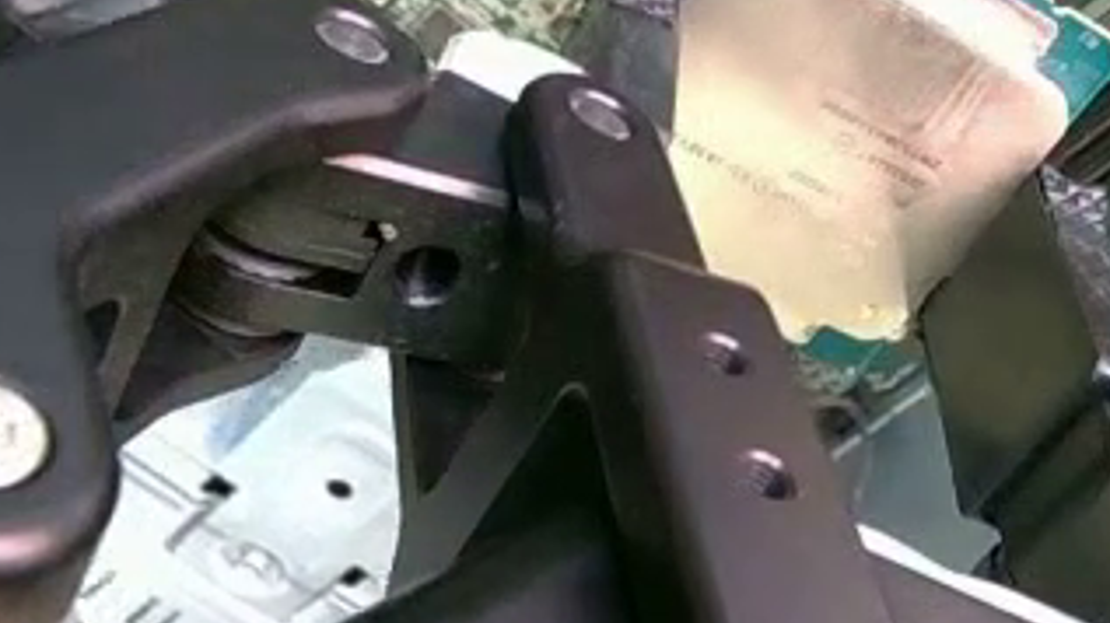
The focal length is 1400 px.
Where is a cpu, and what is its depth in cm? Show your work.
Pixel: (852, 166)
Edges: (684, 0), (988, 213)
Apparent span = √((988 - 684)² + (213 - 0)²) = 371 px
Real span ≈ 4.0 cm
Distance = focal length × real span / apparent span = 1400 × 4.0 / 371 = 15.1 cm
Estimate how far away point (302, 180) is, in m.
0.097
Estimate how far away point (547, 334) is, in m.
0.093
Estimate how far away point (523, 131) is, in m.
0.107
